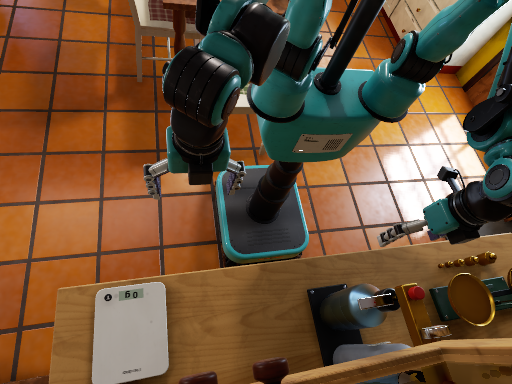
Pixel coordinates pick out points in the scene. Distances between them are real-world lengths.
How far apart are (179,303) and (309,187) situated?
57.80 inches

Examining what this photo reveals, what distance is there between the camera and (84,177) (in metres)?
1.844

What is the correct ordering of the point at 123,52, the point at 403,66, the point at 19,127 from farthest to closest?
1. the point at 123,52
2. the point at 19,127
3. the point at 403,66

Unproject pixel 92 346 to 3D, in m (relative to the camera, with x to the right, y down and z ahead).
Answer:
(-0.397, 0.375, 0.754)

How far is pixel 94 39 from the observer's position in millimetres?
2328

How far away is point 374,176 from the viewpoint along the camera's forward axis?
2.306 metres

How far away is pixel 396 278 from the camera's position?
1002 millimetres

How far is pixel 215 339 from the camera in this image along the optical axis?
0.816m

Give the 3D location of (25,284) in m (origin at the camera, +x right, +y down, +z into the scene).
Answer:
(-1.145, 0.459, 1.542)

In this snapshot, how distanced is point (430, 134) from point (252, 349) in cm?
251.4

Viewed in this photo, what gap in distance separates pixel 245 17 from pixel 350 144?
80.3cm

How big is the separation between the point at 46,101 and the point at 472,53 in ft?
11.605

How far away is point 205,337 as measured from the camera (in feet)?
2.667

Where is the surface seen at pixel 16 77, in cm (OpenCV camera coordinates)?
(-157.8, -75.5, 204.7)

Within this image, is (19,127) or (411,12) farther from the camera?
(411,12)

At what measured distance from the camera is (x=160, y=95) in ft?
7.303

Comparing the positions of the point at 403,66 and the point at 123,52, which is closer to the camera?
the point at 403,66

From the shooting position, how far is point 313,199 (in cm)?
210.8

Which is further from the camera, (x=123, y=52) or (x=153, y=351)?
(x=123, y=52)

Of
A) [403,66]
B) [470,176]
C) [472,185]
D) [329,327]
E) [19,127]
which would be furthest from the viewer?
[470,176]

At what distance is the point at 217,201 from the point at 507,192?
4.824 ft

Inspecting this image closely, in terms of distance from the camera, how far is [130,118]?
82.27 inches

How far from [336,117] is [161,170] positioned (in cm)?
61.2
